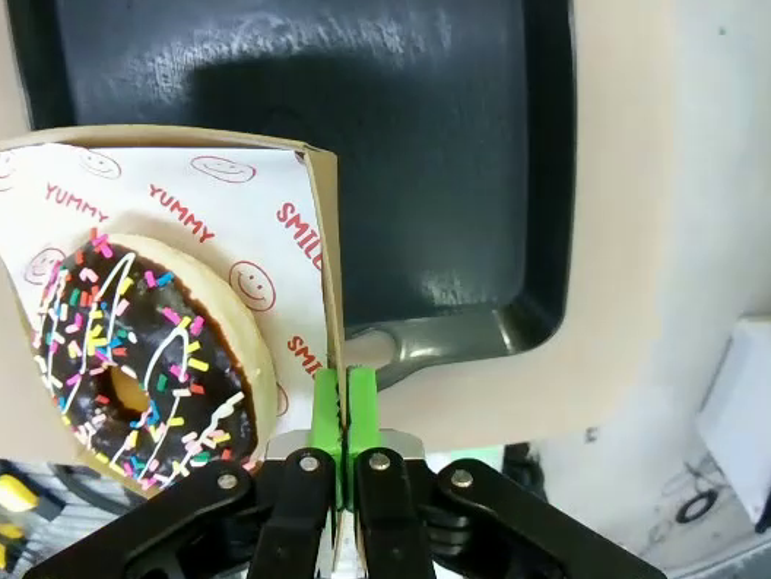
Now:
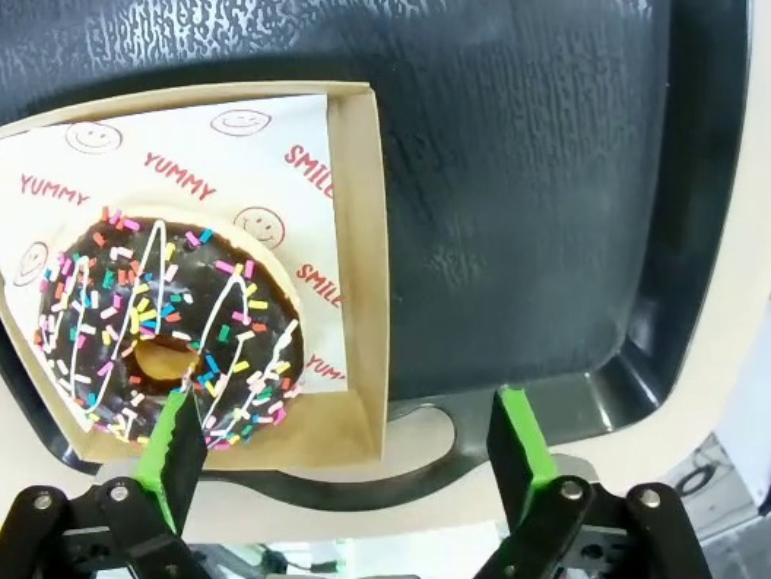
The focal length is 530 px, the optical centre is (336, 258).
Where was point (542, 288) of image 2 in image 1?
[451, 238]
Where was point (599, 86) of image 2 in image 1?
[474, 98]
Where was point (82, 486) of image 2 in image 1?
hidden
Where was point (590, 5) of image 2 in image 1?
[464, 46]
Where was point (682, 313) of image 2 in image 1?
[557, 255]
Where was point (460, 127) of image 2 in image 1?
[382, 127]
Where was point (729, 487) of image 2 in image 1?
[734, 513]
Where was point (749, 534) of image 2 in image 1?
[757, 562]
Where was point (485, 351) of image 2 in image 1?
[415, 286]
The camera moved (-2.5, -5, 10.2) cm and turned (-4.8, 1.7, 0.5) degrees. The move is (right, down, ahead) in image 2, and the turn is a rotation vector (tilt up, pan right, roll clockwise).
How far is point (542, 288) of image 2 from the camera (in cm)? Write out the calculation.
Match in image 1: (451, 238)
Lens distortion: too large to triangulate
Depth by eye ≈ 20.2 cm
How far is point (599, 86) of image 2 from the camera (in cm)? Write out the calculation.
Match in image 1: (474, 98)
Lens distortion: too large to triangulate
Depth by eye ≈ 16.0 cm
